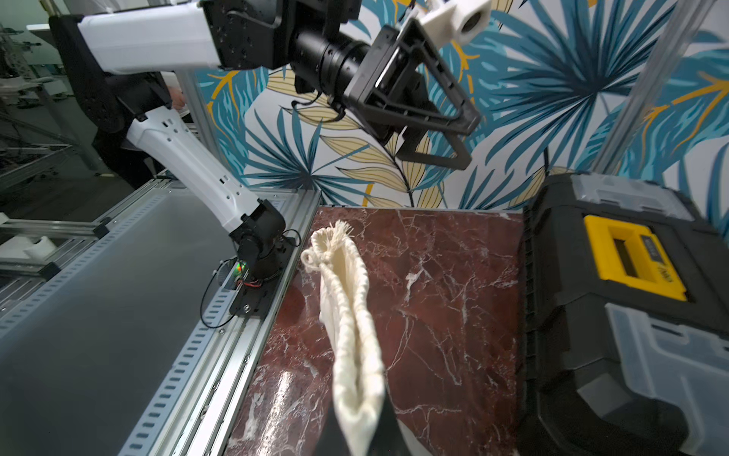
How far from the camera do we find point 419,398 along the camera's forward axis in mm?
364

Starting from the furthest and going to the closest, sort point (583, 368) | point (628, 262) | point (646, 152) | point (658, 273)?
point (646, 152), point (628, 262), point (658, 273), point (583, 368)

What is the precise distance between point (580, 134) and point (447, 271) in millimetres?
457

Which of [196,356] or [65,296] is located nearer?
[196,356]

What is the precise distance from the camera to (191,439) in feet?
1.118

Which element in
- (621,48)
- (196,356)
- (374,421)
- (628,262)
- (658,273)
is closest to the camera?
(374,421)

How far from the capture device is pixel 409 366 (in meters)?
0.397

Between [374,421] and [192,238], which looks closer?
[374,421]

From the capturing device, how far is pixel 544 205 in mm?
419

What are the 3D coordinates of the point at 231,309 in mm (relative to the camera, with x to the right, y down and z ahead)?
(-236, 148, 475)

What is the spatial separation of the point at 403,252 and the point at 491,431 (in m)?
0.320

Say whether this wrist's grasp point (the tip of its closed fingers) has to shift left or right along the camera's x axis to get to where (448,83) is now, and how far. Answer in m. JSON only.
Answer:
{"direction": "right", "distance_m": 0.062}

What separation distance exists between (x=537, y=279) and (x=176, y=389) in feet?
1.817

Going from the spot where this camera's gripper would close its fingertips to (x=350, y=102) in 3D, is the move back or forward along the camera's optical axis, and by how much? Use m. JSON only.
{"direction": "forward", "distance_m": 0.097}

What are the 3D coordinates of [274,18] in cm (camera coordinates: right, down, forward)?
(-8.0, -18.3, 24.4)

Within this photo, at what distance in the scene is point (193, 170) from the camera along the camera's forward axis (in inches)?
15.68

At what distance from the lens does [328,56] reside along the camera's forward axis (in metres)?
0.240

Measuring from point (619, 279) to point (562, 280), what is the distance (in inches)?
2.00

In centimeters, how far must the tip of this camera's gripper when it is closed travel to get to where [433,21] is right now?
25.1

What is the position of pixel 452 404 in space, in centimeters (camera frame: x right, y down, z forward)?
(13.1, 23.4, 35.6)

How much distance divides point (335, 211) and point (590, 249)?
0.528 metres

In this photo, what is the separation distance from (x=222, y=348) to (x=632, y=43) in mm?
932

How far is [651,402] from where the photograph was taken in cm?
19.5

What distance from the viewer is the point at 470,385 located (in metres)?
0.372

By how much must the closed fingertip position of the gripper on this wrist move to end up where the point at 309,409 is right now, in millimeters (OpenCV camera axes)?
(-70, 193, 265)

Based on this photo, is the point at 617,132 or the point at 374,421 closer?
the point at 374,421

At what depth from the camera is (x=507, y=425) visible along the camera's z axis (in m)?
0.336
